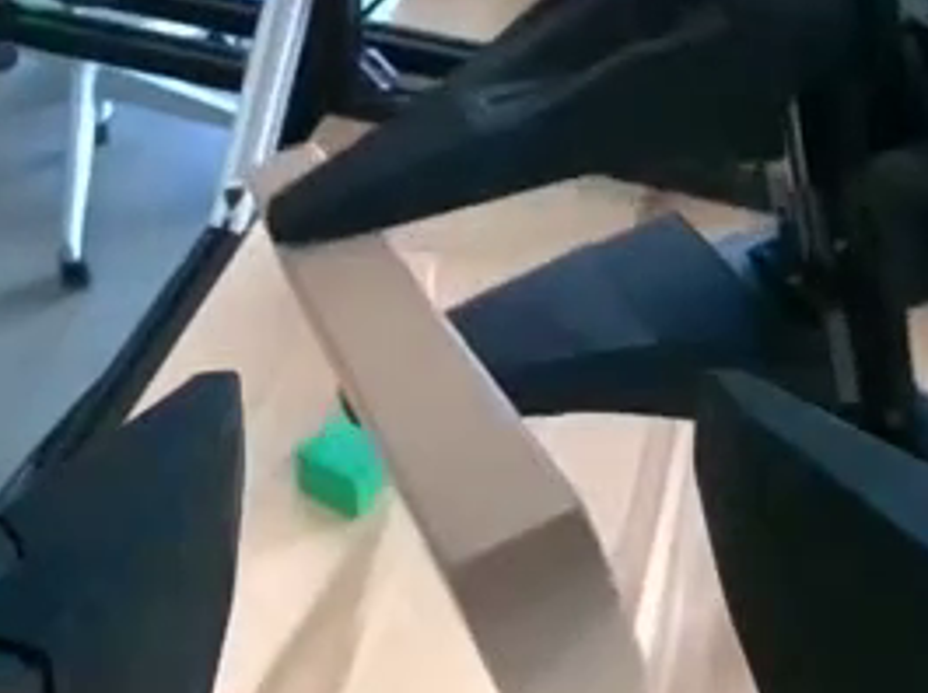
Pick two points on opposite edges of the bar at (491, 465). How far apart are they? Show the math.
Physical size ≈ 1.6 cm
Opposite edges: (411, 507), (538, 441)
Size in pixels = √((538 − 411)² + (507 − 441)²) = 143 px
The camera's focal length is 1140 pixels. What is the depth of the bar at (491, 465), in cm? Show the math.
Distance = focal length × physical size / size in pixels = 1140 × 1.6 / 143 = 12.8 cm
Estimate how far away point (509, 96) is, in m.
0.17
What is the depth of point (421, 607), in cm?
43.3
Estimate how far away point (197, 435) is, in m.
0.09
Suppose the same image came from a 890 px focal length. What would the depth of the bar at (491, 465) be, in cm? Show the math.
Distance = focal length × physical size / size in pixels = 890 × 1.6 / 143 = 10.0 cm
